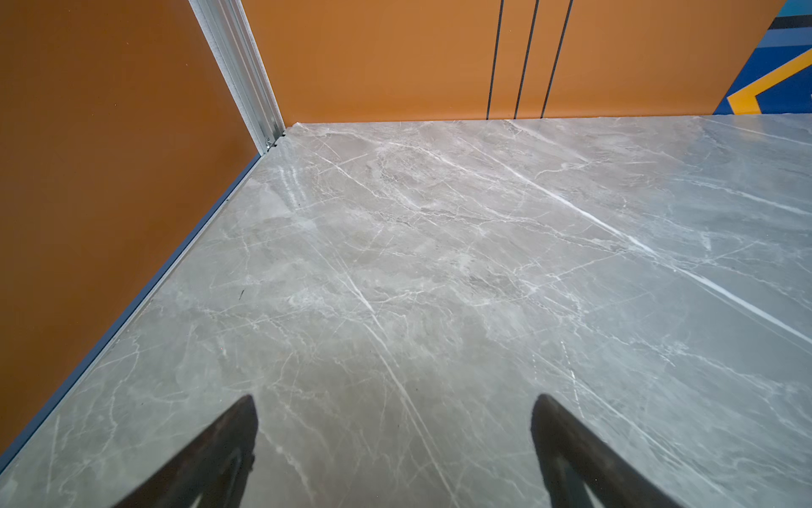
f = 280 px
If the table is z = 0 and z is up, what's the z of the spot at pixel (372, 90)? Its height is 30 mm.
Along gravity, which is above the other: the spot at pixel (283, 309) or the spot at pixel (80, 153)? The spot at pixel (80, 153) is higher.
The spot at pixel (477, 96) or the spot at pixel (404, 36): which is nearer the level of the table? The spot at pixel (477, 96) is lower.
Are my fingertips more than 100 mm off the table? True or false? False
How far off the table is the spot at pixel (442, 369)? It's 0 mm up.
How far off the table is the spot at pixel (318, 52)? It's 77 mm up.
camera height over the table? It's 174 mm up.
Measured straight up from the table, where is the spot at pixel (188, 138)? Its height is 40 mm.
